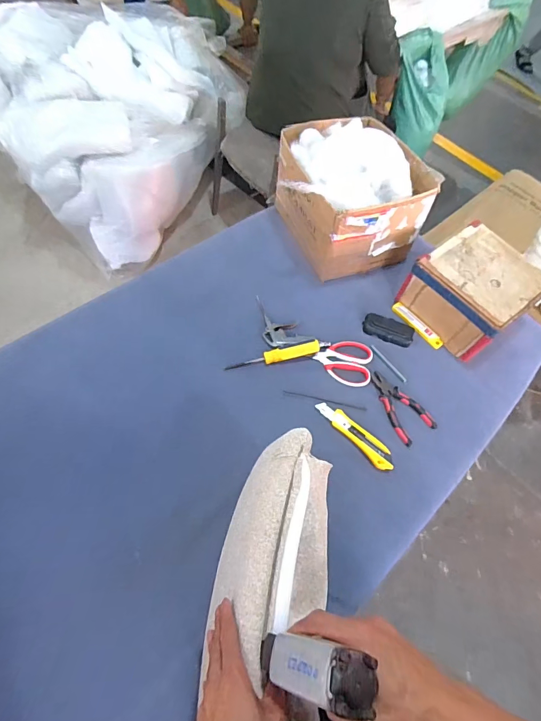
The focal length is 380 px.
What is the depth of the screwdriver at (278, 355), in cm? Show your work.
Edges: (224, 367), (321, 346)
Real size parallel to the image plane: about 19.9 cm
Size in the image = sqrt((321 - 224)^2 + (367 - 346)^2) = 99 px
Distance from the camera = focal length * real size / size in the image = 380 * 19.9 / 99 = 76.4 cm
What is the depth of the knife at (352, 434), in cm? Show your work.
Edges: (323, 402), (392, 470)
Real size parallel to the image plane: about 18.2 cm
Size in the image = sqrt((392 - 323)^2 + (470 - 402)^2) = 97 px
Distance from the camera = focal length * real size / size in the image = 380 * 18.2 / 97 = 71.3 cm
